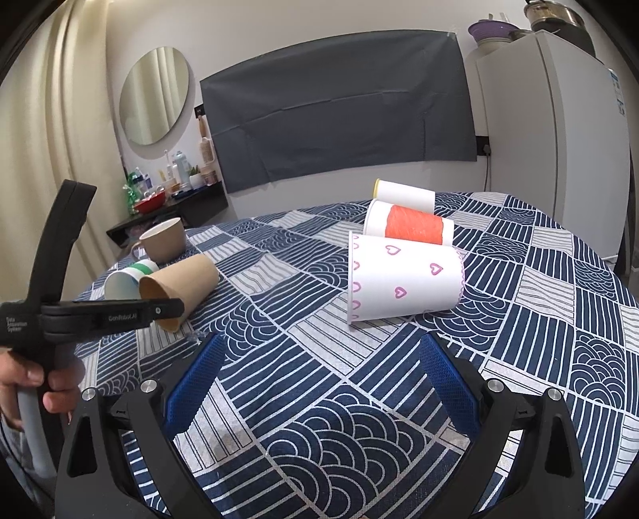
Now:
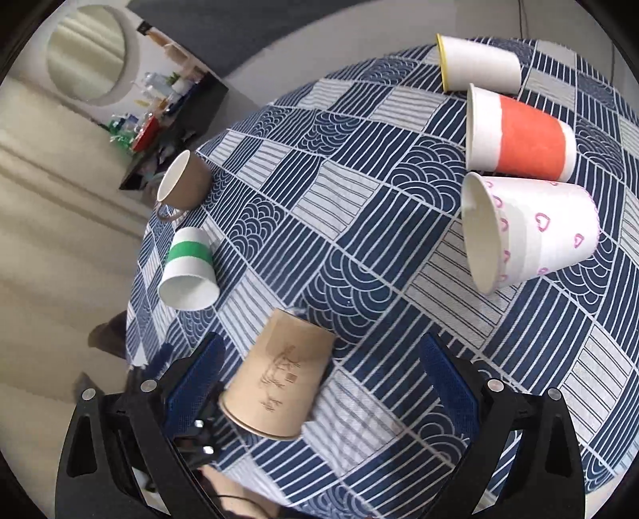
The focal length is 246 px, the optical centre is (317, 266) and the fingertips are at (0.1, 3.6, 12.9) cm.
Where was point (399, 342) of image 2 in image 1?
[271, 363]
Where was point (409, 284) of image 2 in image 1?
[293, 325]
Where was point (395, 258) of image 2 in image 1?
[289, 310]
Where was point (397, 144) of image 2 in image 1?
[323, 252]
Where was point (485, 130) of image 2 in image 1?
[374, 222]
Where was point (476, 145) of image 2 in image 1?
[366, 233]
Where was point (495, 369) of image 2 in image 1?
[363, 395]
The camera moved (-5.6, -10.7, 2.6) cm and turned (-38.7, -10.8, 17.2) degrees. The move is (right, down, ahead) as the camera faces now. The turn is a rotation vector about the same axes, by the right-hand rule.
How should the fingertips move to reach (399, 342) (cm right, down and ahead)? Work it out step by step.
Match in image 1: (271, 363)
Lens distortion: small
With the camera's turn undone = (271, 363) rotated by (38.7, 10.8, -17.2) degrees = (324, 194)
Disparity in y = 194 - 342 = -148 px
Pixels from centre = 194 - 266 = -72 px
Depth = (focal length * move down - pixels from centre * move ahead) / disparity = (246 * (-10.7) - (-72) * 2.6) / (-148) = (-2632.2 - (-187.2)) / (-148) = -2445 / (-148) = 16.5 cm
Right of the camera ~ 5.9 cm
Down from the camera ~ 5.5 cm
From the fingertips = (right, down, depth) - fingertips = (5.9, 5.5, 16.5) - (0.1, 3.6, 12.9) = (5.8, 1.9, 3.6) cm
Between the fingers? no
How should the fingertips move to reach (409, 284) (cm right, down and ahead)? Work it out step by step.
Match in image 1: (293, 325)
Lens distortion: small
With the camera's turn undone = (293, 325) rotated by (38.7, 10.8, -17.2) degrees = (333, 150)
Disparity in y = 150 - 284 = -134 px
Pixels from centre = 150 - 266 = -116 px
Depth = (focal length * move down - pixels from centre * move ahead) / disparity = (246 * (-10.7) - (-116) * 2.6) / (-134) = (-2632.2 - (-301.6)) / (-134) = -2330.6 / (-134) = 17.4 cm
Right of the camera ~ 6.8 cm
Down from the camera ~ 1.3 cm
From the fingertips = (right, down, depth) - fingertips = (6.8, 1.3, 17.4) - (0.1, 3.6, 12.9) = (6.7, -2.3, 4.5) cm
Between the fingers? no
